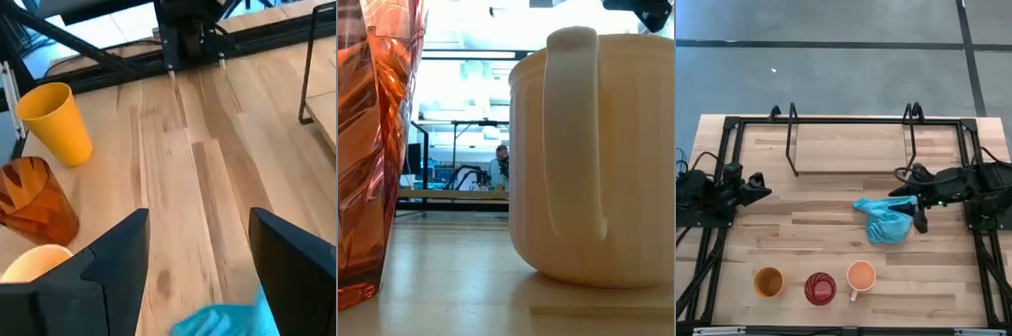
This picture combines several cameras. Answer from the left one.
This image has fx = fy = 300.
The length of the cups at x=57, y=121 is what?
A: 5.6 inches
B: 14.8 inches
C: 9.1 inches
A
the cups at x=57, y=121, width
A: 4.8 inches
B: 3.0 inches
B
